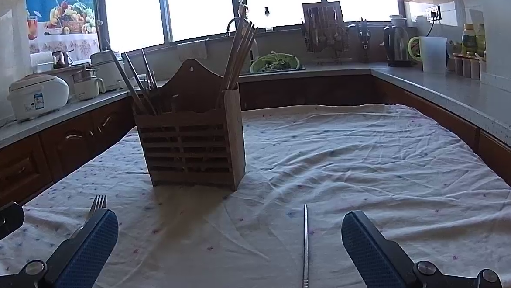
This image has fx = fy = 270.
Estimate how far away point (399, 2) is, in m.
1.608
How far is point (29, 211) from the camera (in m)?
0.346
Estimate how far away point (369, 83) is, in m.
1.233
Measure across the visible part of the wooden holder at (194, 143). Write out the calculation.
True span ~ 18.8 cm
Opposite edges: (183, 63), (193, 184)
Span in pixels = sqrt((193 - 183)**2 + (184 - 63)**2) = 121 px
